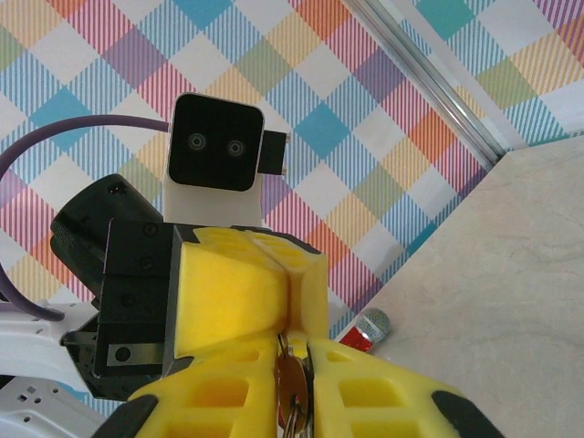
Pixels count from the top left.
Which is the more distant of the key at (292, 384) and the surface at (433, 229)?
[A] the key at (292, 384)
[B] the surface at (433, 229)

B

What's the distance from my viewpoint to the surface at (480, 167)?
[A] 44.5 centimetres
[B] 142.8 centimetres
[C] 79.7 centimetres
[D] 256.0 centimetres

C

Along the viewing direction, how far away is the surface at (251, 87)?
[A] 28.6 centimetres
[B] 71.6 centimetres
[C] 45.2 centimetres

B

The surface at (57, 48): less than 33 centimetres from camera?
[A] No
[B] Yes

A

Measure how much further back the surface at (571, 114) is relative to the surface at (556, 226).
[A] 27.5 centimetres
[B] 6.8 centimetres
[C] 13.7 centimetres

C

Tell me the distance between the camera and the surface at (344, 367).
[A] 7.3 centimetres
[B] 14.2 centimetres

A

